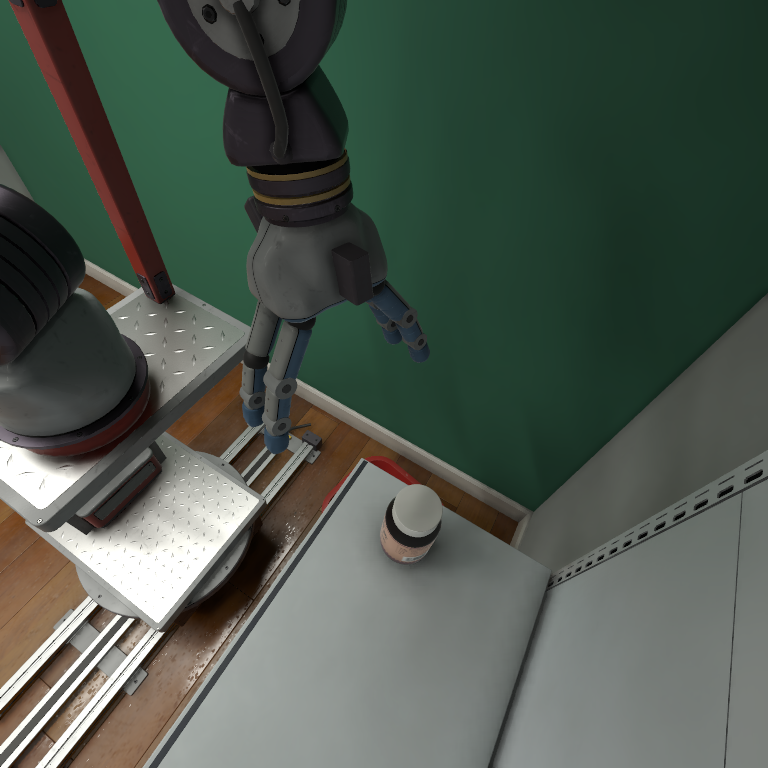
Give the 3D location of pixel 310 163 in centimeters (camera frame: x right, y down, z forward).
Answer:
(-3.9, -11.7, 22.9)

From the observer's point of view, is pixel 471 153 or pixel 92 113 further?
pixel 471 153

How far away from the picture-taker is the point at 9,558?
1353mm

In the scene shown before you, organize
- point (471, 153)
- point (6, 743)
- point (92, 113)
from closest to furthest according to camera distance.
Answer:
point (92, 113) < point (471, 153) < point (6, 743)

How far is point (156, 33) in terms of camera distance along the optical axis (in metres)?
0.963

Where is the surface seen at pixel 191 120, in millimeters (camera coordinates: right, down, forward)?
(-486, -666, 1086)

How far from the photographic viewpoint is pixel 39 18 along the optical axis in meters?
0.381

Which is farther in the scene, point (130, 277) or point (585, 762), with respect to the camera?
point (130, 277)

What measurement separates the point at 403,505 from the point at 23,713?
139.8cm

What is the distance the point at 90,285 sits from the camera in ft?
6.815

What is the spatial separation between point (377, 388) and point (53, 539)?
100.3 cm

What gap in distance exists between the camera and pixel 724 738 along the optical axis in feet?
0.685

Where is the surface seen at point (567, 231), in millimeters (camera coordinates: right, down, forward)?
(337, -280, 790)

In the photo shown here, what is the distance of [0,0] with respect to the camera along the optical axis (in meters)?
1.149

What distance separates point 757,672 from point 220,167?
1.333 meters

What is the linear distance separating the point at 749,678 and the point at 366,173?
95.8 centimetres

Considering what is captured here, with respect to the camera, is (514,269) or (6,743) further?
(6,743)

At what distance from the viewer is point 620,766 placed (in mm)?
266

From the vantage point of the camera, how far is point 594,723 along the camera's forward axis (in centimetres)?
31.4

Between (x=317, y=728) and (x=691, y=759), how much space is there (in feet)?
1.169

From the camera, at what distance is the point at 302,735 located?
438mm

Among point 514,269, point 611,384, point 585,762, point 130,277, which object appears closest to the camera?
point 585,762

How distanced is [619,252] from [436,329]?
0.475 meters
